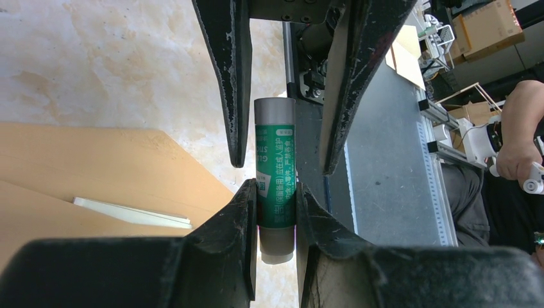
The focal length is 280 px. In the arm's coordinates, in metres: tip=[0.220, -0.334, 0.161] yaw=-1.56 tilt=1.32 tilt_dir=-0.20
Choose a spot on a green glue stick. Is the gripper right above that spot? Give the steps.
Green glue stick: at (274, 108)
Where the gripper would land: (276, 190)
Offset right in the image ≈ -0.024 m
Offset up in the image ≈ 0.028 m
Image right, in the arm's axes = (cos(yaw), sin(yaw)) = (cos(-1.56), sin(-1.56)) = (0.011, -1.000)
Image up, in the arm's axes = (-sin(yaw), cos(yaw)) = (1.000, 0.011)
Move = offset right * image right + offset up * image up = -0.024 * (0.011, -1.000) + 0.028 * (1.000, 0.011) = (0.028, 0.024) m
Goal = tip + move = (0.220, -0.334) + (0.028, 0.024) = (0.248, -0.310) m
Distance to move = sqrt(0.028^2 + 0.024^2) = 0.037 m
Lined up (within 0.02 m)? 0.037 >= 0.02, so no
